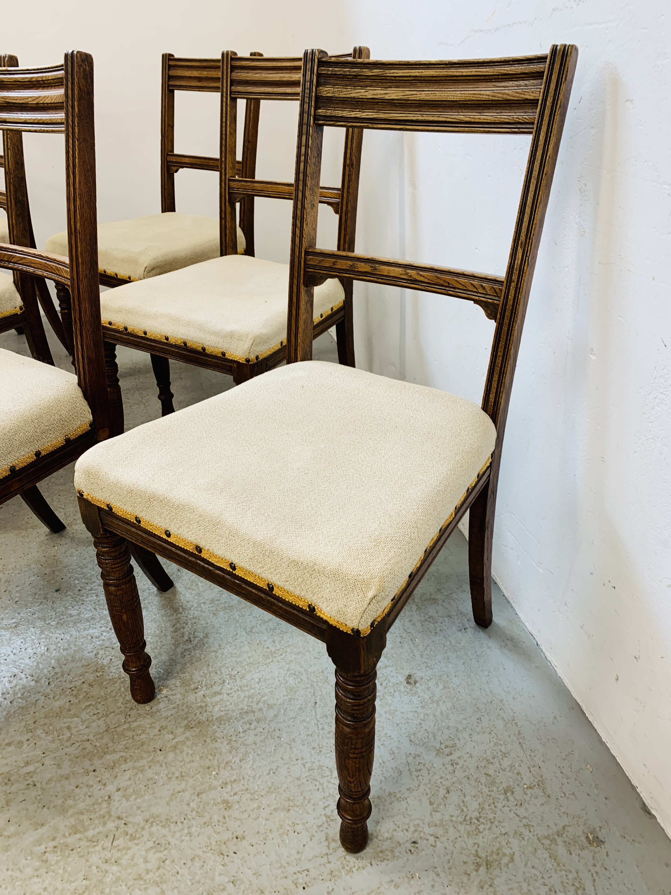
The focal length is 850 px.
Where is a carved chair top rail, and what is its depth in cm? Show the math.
Location: (431, 94)
Endpoints: (317, 96), (539, 94)
Apparent size = sqrt((539 - 317)^2 + (96 - 94)^2) = 222 px
True size ≈ 29.5 cm
Depth = focal length * true size / apparent size = 850 * 29.5 / 222 = 113.0 cm
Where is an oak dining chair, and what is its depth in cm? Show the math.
Location: (338, 427)
Endpoints: (150, 696), (482, 64)
Apparent size = sqrt((482 - 150)^2 + (696 - 64)^2) = 714 px
True size ≈ 87.9 cm
Depth = focal length * true size / apparent size = 850 * 87.9 / 714 = 104.6 cm
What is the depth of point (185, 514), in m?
0.97
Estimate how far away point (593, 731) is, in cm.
120.4
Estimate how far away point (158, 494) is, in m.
0.99
